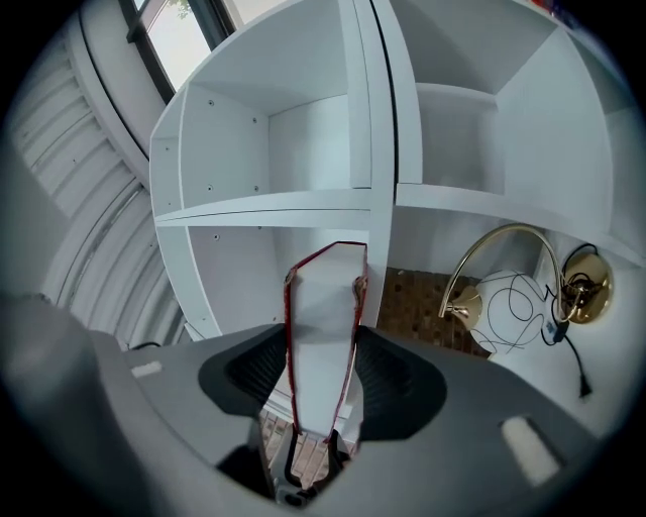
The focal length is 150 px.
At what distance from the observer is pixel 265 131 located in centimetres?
34.7

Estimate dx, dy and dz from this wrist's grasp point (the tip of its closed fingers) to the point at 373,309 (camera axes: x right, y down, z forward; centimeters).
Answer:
(4.9, -0.7, 1.3)

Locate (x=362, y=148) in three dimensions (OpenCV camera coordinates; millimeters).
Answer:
(27, -72, 90)

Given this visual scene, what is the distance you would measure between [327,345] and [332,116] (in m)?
0.432

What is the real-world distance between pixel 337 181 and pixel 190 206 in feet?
1.023

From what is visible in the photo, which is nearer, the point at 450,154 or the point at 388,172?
the point at 388,172

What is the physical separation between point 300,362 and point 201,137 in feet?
1.280

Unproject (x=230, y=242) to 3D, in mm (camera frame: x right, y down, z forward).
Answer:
(-214, -27, 317)

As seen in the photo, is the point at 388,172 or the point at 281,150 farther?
the point at 281,150

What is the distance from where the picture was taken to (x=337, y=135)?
0.983 feet

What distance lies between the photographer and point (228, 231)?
1.015ft

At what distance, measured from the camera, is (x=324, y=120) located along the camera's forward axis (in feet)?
0.971

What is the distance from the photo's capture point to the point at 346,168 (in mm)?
317

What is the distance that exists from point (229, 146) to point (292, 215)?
12.07 inches

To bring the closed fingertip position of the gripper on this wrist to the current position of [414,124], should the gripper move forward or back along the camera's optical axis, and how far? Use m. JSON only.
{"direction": "back", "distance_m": 0.035}

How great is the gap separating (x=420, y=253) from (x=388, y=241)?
83.2 cm

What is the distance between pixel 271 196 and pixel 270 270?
1.183 feet

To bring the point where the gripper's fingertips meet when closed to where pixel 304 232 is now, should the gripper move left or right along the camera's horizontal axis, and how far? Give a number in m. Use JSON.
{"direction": "left", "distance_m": 0.046}

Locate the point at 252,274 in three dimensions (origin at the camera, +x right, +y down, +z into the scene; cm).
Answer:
(-19.4, 5.4, 39.3)

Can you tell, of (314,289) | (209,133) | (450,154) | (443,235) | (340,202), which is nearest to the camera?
(314,289)

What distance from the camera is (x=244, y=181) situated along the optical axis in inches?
12.89

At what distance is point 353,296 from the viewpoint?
0.085 metres

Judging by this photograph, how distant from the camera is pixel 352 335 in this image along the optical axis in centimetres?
8.9

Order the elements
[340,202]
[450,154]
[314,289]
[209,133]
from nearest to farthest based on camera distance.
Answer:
[314,289] < [340,202] < [209,133] < [450,154]

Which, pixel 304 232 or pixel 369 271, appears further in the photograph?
pixel 304 232

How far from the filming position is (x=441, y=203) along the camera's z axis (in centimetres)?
8.2

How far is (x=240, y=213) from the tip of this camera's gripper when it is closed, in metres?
0.139
